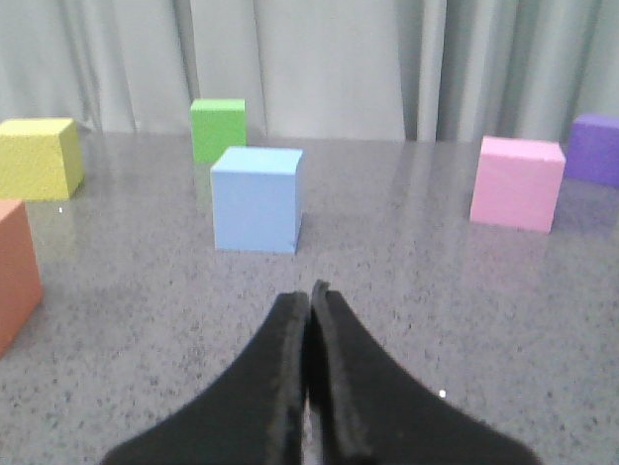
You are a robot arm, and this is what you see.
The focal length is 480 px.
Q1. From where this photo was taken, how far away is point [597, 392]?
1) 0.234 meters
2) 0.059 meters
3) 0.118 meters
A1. 1

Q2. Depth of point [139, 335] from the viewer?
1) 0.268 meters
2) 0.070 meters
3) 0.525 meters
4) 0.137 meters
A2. 1

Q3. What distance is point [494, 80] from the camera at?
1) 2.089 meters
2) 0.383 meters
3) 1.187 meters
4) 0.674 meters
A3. 4

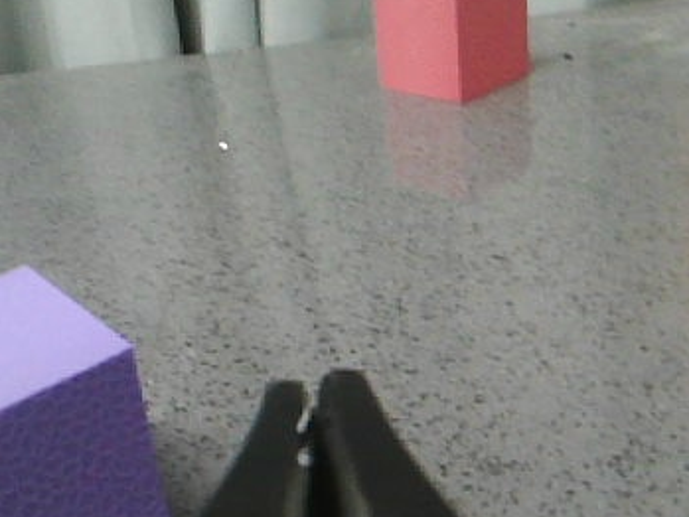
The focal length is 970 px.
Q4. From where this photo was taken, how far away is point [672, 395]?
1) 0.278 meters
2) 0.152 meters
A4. 1

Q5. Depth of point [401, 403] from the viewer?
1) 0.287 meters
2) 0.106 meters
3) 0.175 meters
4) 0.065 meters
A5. 1

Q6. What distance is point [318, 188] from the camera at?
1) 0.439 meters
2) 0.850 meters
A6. 1

